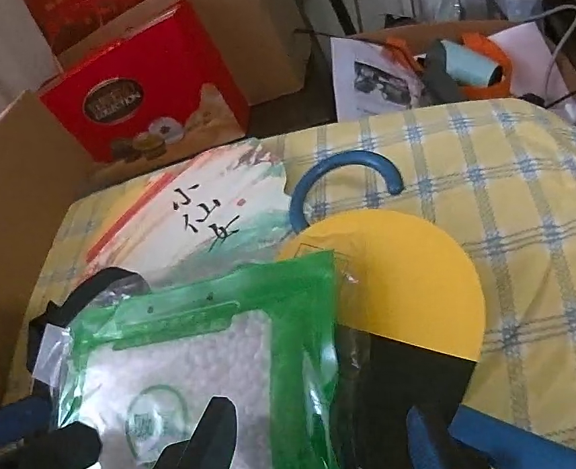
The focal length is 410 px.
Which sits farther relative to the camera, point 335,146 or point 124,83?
point 124,83

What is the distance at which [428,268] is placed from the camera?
15.2 cm

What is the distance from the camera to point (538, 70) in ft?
1.68

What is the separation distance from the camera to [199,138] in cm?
66.2

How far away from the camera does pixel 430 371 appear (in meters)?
0.13

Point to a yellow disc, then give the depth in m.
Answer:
[397, 272], 0.156 m

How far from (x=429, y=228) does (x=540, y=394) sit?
8.0 centimetres

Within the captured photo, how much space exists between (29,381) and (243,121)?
52.7cm

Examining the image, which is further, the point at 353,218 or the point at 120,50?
the point at 120,50

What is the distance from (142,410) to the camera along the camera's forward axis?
140 mm

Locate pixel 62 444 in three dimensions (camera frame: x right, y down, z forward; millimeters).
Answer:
(-87, 74, 125)

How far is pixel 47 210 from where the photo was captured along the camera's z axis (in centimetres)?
33.9

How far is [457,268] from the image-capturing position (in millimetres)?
147

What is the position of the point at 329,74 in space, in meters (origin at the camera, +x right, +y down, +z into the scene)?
(0.070, -0.293, 0.712)

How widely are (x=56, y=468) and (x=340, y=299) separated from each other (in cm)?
12.4

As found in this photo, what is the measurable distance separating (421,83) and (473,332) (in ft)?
1.76

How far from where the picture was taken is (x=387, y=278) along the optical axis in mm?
156

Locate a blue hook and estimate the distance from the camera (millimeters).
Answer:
[365, 157], 200 millimeters

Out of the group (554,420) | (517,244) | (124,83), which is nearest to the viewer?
(554,420)
